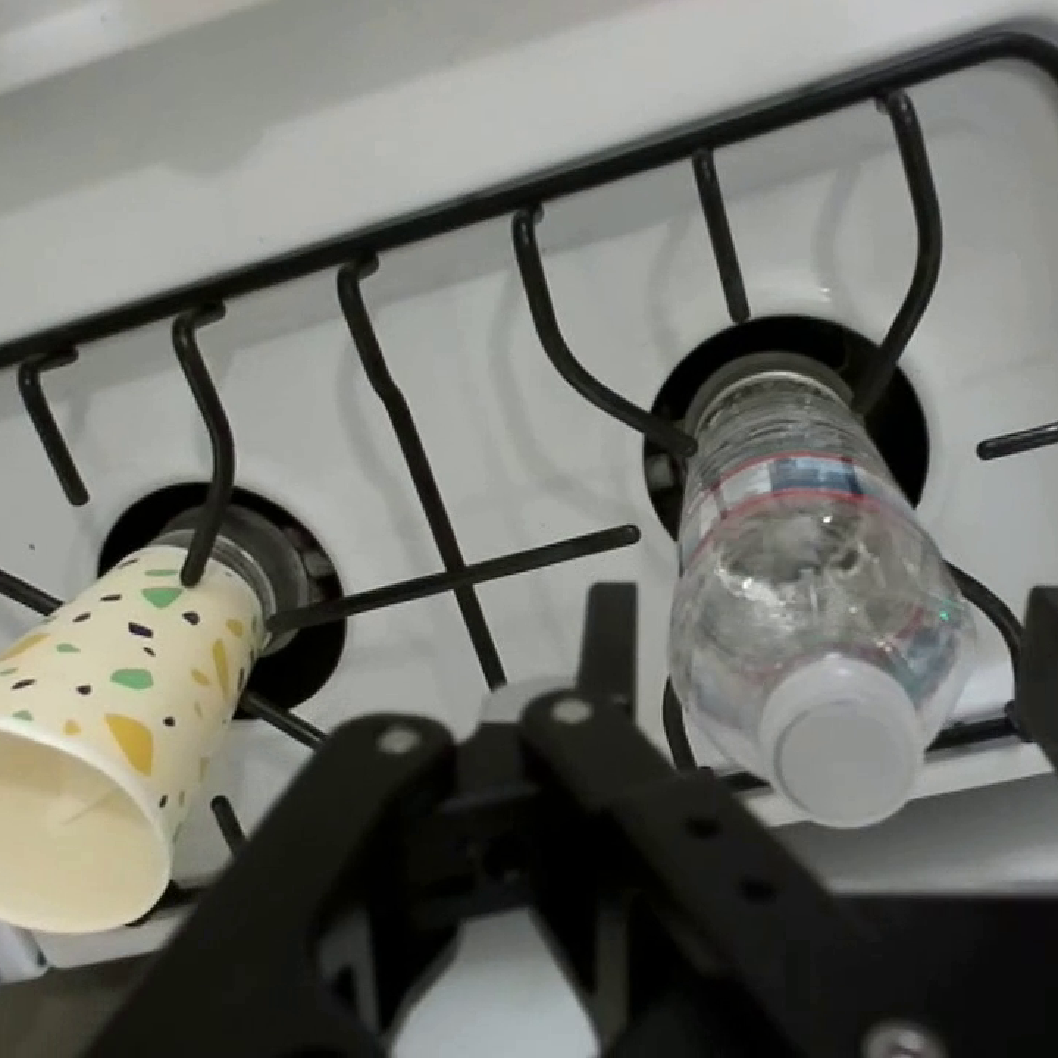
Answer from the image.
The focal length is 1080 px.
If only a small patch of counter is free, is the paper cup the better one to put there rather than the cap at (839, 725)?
No

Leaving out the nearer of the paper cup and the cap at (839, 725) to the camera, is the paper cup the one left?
Yes

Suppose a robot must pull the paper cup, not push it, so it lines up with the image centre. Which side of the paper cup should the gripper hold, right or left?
Right

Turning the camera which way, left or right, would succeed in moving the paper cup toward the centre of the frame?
Left

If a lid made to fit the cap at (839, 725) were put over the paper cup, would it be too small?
Yes

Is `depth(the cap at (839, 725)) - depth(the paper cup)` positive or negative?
Negative

